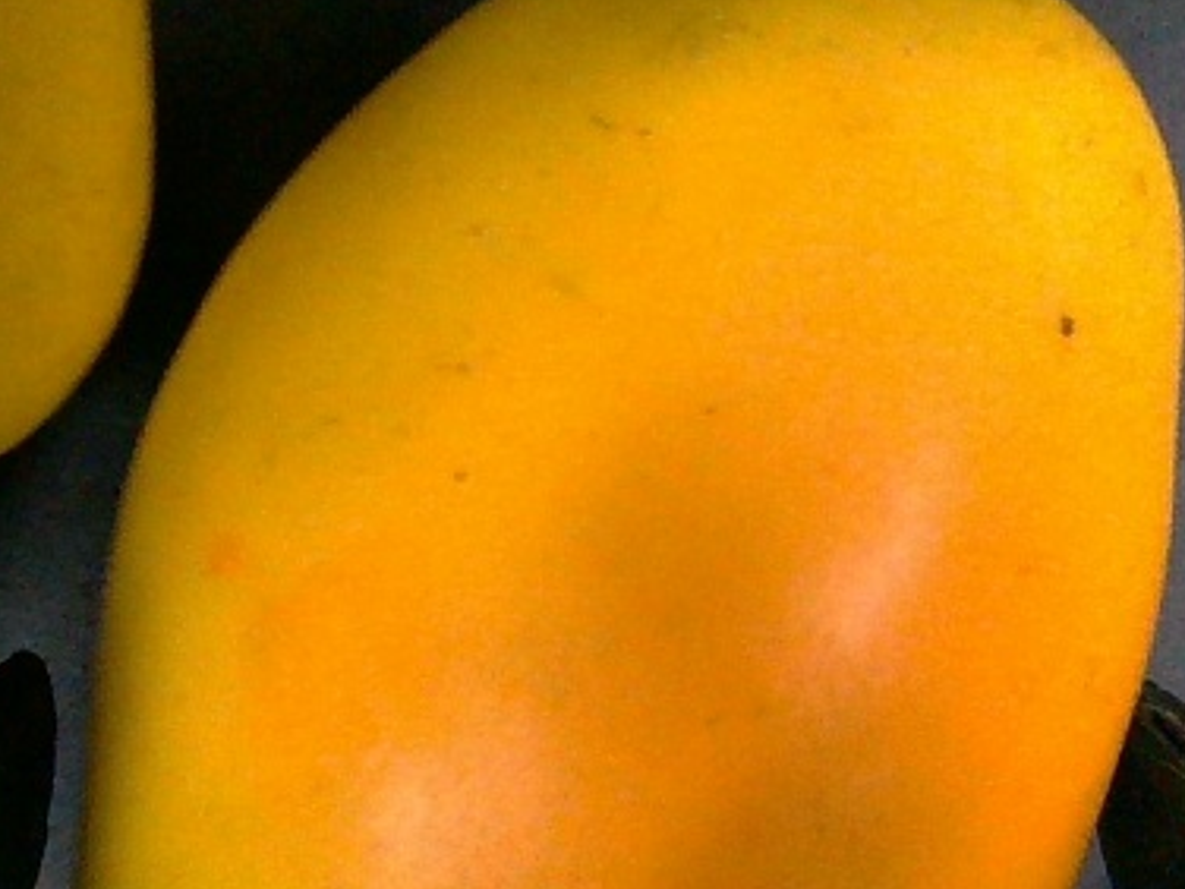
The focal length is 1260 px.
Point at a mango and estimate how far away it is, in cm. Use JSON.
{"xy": [653, 572], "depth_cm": 5.9}
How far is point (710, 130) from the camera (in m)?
0.060
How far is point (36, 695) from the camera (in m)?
0.096
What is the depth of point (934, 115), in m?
0.062
